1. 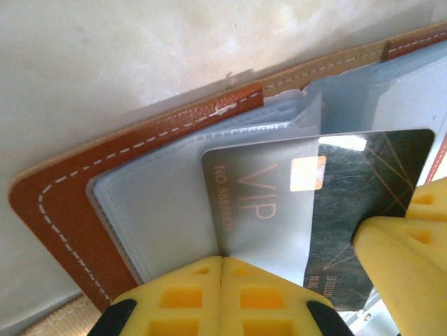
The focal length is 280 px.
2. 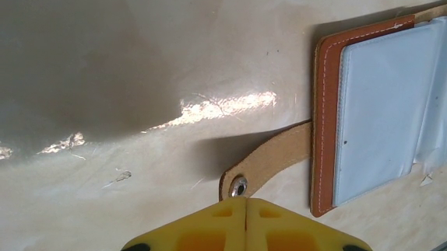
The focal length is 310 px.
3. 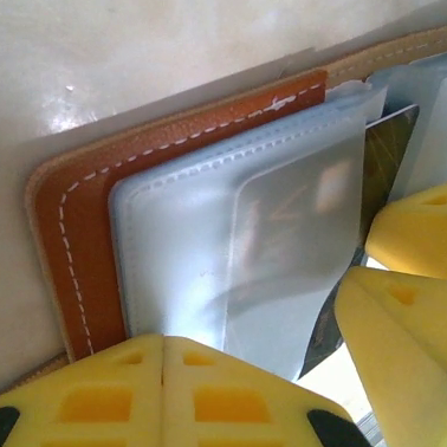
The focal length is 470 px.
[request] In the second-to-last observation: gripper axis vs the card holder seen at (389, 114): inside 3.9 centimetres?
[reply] No
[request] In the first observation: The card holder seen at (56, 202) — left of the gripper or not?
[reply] Yes
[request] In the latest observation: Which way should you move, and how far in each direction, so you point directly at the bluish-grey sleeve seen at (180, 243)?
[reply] 0.3 centimetres to the right; 3.0 centimetres up
